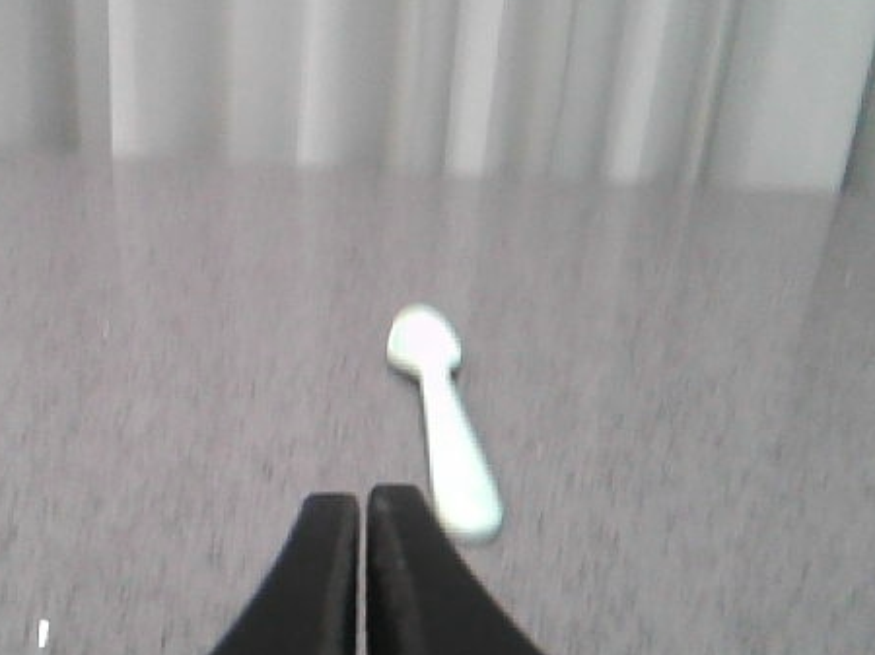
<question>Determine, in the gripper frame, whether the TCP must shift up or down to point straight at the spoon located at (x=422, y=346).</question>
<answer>It's down.</answer>
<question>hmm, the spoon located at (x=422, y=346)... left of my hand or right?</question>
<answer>Right, judging by the image.</answer>
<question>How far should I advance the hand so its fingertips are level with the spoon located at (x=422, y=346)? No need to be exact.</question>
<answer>Around 30 centimeters forward.</answer>
